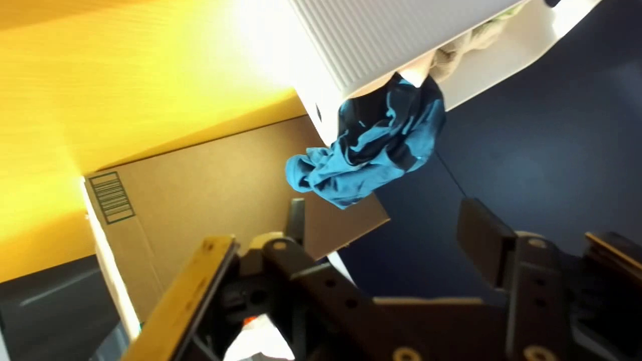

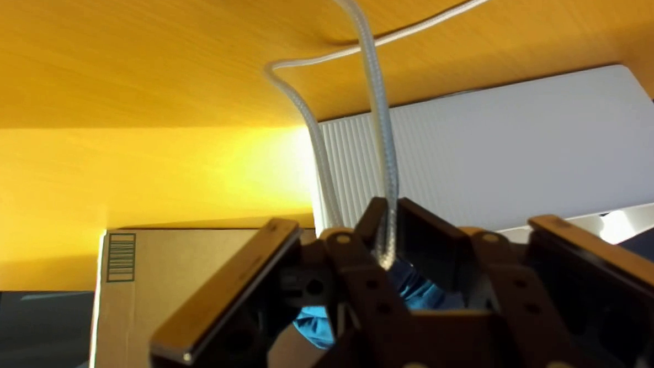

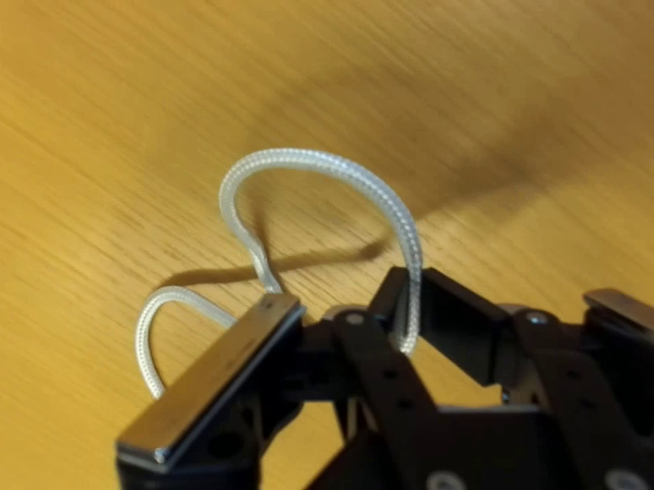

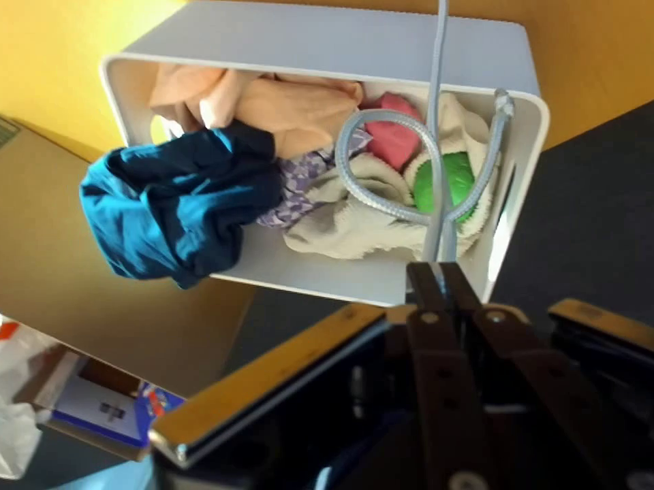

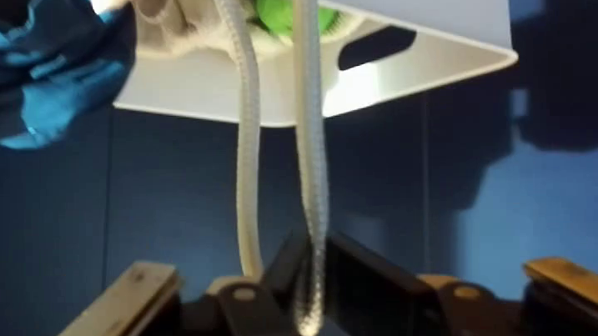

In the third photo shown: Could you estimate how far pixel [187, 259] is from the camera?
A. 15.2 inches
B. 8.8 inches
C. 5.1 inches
B

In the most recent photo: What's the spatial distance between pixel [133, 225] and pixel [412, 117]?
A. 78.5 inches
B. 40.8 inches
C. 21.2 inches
C

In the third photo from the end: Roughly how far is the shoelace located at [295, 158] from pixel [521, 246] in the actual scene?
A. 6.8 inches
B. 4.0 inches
B

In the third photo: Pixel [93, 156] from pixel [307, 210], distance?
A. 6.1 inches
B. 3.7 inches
B

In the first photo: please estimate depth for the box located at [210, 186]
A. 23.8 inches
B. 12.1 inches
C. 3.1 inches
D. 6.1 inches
A

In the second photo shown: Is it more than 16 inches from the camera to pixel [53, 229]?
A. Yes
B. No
A

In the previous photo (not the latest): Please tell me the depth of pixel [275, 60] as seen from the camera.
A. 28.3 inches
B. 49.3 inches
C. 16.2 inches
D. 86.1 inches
C

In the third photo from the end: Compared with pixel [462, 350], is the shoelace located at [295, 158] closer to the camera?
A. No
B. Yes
A

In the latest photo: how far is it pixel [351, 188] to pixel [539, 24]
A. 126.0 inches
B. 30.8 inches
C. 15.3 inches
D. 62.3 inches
C

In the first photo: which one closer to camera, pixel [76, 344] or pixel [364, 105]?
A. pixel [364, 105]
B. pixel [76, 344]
A

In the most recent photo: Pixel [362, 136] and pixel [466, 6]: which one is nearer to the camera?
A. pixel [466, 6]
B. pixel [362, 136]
A

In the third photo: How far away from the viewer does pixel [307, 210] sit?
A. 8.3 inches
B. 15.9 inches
A

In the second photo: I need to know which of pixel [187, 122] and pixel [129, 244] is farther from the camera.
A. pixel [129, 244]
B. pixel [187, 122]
A

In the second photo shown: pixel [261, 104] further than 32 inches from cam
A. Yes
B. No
B

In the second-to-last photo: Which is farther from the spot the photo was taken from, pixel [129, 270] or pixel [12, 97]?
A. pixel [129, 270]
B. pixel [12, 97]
B

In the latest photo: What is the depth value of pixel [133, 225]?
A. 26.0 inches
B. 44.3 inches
B

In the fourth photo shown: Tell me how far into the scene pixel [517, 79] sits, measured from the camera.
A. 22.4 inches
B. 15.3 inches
B

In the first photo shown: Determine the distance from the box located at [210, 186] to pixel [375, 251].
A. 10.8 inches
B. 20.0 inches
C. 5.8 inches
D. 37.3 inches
D

